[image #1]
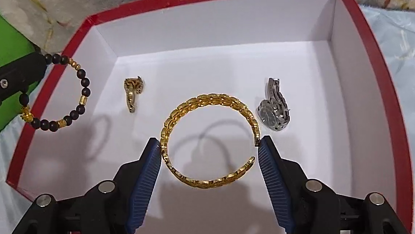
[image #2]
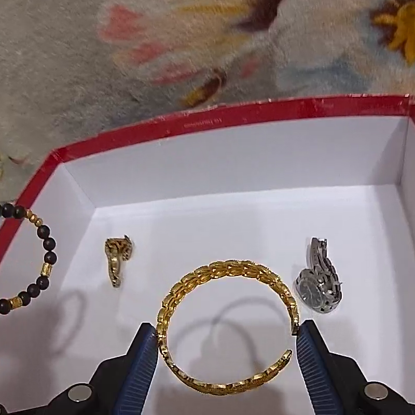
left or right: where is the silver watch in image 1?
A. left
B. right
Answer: B
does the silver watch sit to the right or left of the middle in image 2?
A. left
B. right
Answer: B
